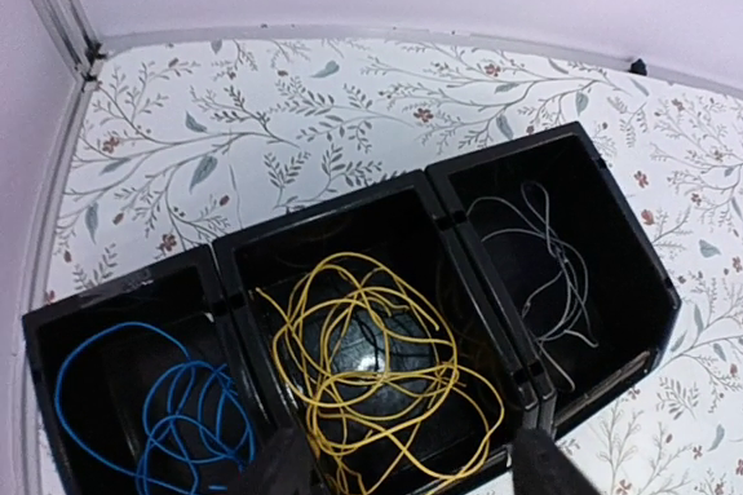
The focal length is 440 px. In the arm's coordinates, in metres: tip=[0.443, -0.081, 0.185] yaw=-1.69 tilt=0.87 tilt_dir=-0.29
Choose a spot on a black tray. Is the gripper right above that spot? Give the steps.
Black tray: at (633, 304)
Where the gripper would land: (357, 423)
Offset right in the image ~ 0.181 m
Offset up in the image ~ 0.070 m
Image right, in the arm's axes = (cos(yaw), sin(yaw)) = (cos(-1.69), sin(-1.69)) = (-0.119, -0.993)
Image up, in the arm's axes = (-sin(yaw), cos(yaw)) = (0.993, -0.119)
Move = offset right * image right + offset up * image up = 0.181 * (-0.119, -0.993) + 0.070 * (0.993, -0.119) = (0.048, -0.188) m
Target = tip + move = (0.443, -0.081) + (0.048, -0.188) = (0.491, -0.269) m
Distance to move = sqrt(0.048**2 + (-0.188)**2) = 0.194 m
Lined up (within 0.02 m)? 0.194 >= 0.02, so no
